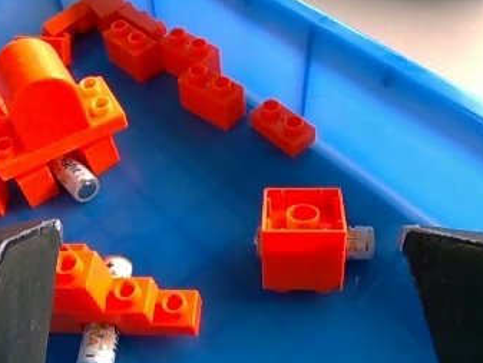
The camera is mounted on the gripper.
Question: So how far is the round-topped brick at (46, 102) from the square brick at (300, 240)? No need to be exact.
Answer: About 11 cm.

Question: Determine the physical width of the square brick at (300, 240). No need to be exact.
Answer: About 3 cm.

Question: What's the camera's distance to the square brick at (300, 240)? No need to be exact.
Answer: About 19 cm.

